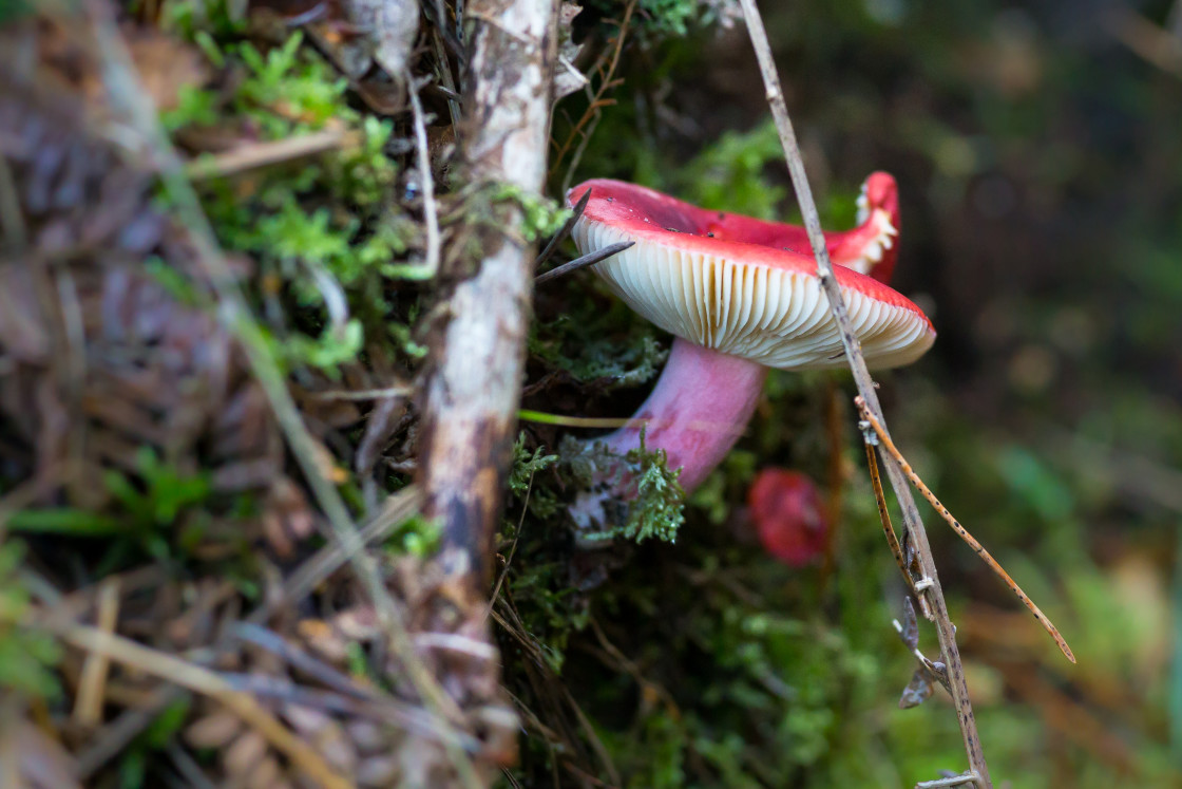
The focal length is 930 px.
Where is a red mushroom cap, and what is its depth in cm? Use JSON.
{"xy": [738, 283], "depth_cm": 12.2}
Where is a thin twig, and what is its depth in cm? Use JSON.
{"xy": [961, 528], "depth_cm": 12.4}
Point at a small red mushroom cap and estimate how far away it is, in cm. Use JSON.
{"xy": [788, 515], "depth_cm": 18.1}
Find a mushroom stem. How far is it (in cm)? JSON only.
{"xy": [694, 410], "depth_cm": 14.8}
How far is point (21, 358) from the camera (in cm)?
8.8
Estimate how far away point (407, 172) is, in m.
0.114
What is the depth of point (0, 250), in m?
0.089
